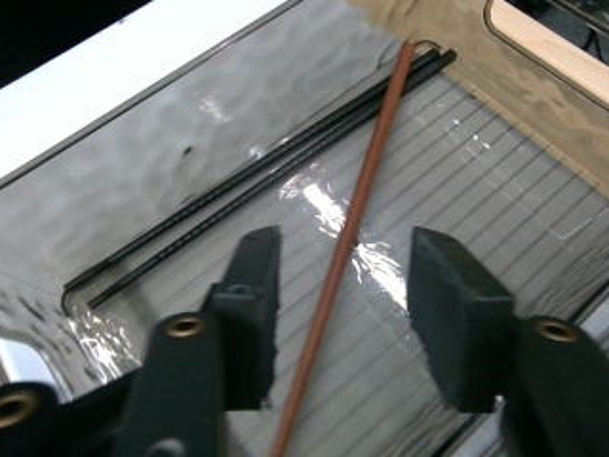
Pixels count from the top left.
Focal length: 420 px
the brown chopstick located at (349,229) camera depth	0.202 m
point (261,61) depth estimate	0.184 m
point (457,160) observed depth	0.217 m
point (183,128) z-depth	0.182 m
depth of point (58,162)	0.153 m
deeper object, point (98,404) vs point (58,212)	point (58,212)
